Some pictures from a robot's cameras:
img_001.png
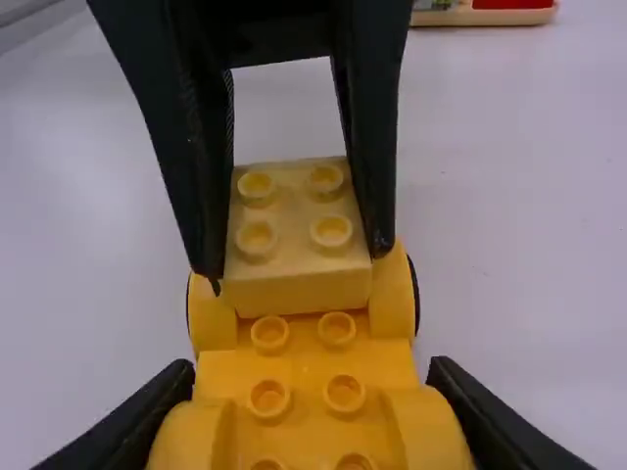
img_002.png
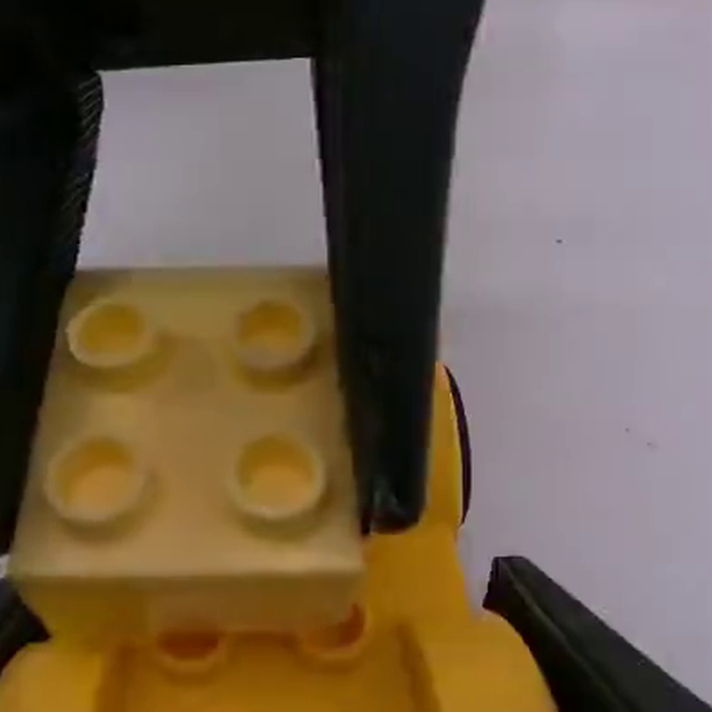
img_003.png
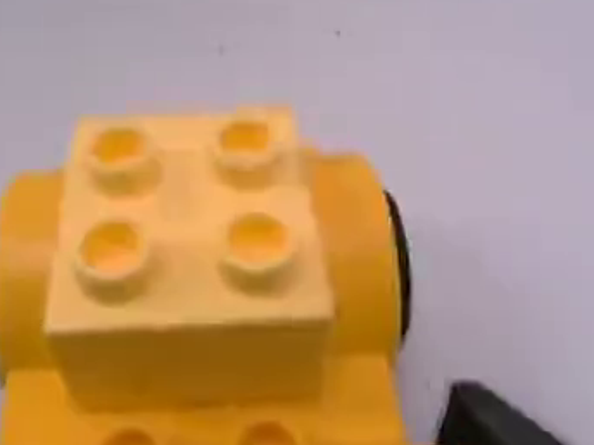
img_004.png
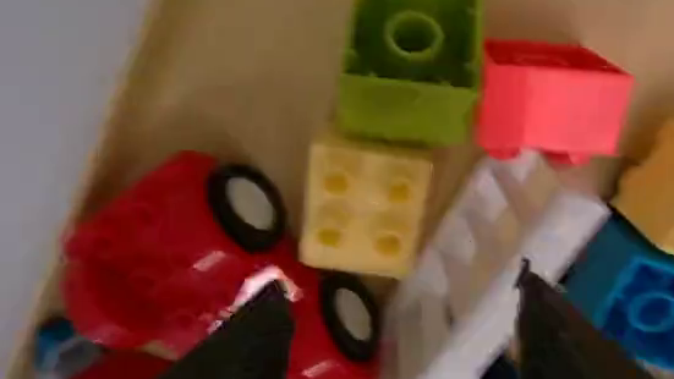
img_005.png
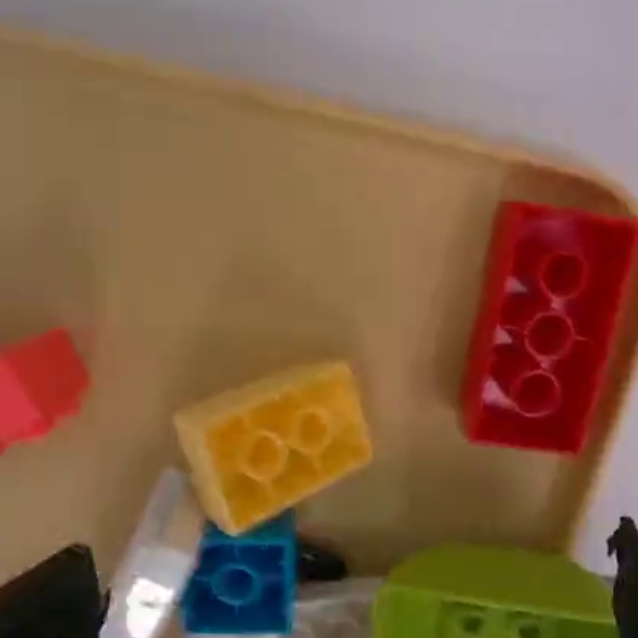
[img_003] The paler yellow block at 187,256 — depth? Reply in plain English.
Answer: Looks like 7.8 centimetres.
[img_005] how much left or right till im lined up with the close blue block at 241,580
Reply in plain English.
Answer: 3.4 centimetres left, roughly.
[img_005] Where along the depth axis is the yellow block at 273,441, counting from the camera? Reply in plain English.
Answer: I'd estimate 16.5 centimetres.
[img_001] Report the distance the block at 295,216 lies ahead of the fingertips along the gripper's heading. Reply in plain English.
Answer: Roughly 1.6 centimetres ahead of the tips.
